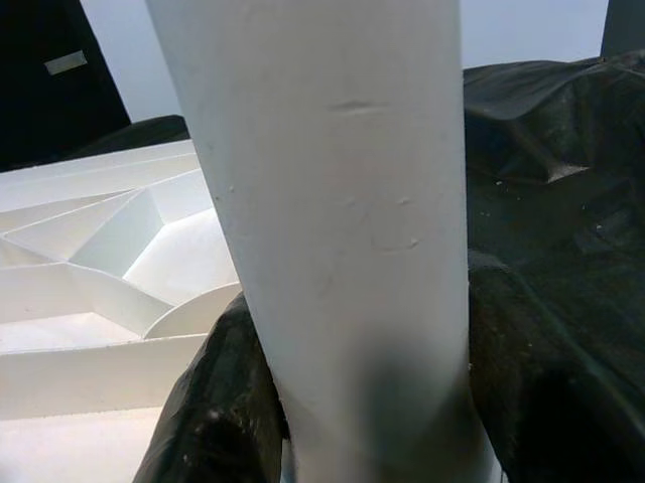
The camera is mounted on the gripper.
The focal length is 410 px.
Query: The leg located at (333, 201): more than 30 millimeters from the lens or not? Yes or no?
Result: Yes.
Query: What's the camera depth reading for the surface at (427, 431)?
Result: Roughly 66 millimeters.
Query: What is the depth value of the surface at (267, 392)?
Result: Roughly 64 millimeters.
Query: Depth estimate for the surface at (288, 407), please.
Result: Roughly 67 millimeters.
